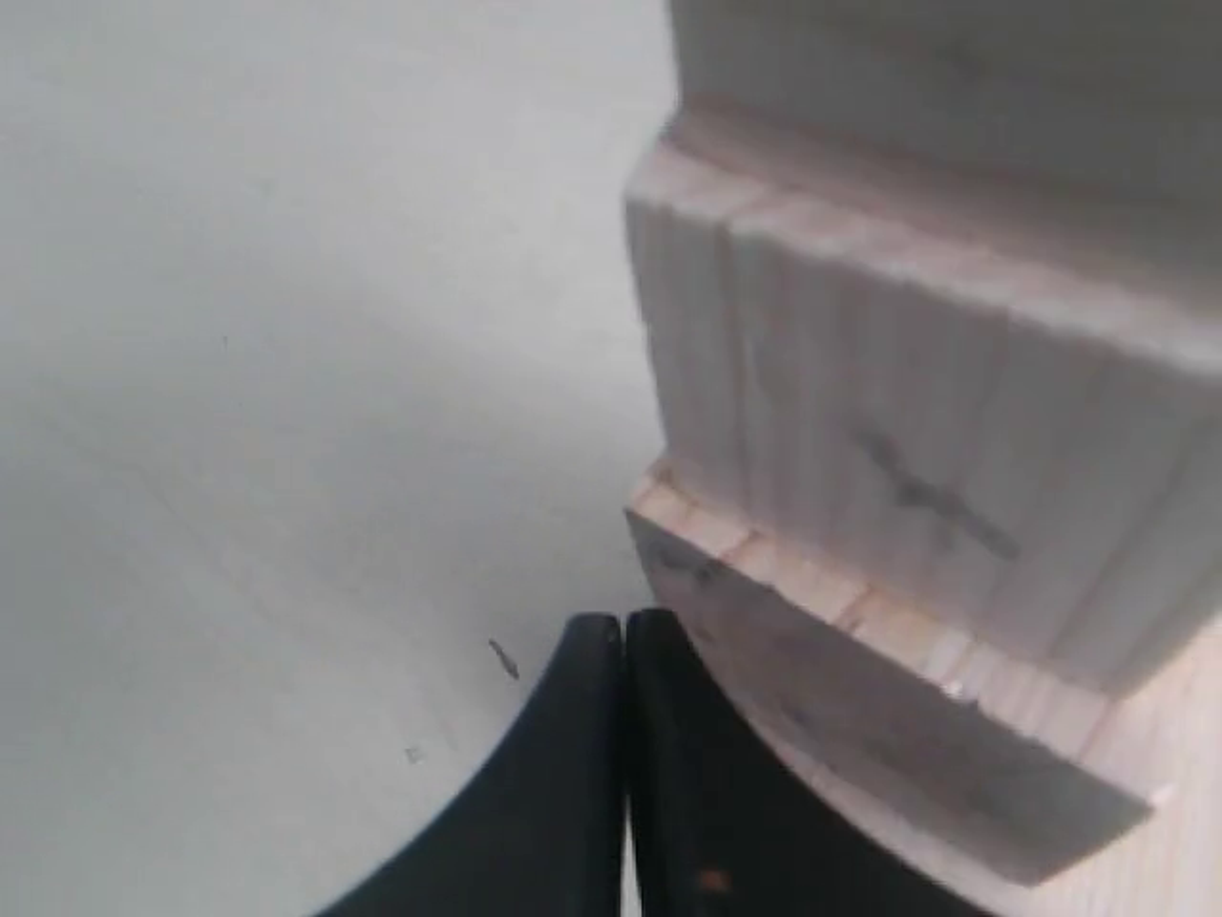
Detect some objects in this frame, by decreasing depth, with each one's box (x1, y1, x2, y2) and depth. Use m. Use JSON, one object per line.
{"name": "white wooden block", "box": [628, 464, 1212, 885], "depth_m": 0.098}
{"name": "white wooden block", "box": [628, 111, 1222, 692], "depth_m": 0.067}
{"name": "white wooden block", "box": [670, 0, 1222, 208], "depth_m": 0.047}

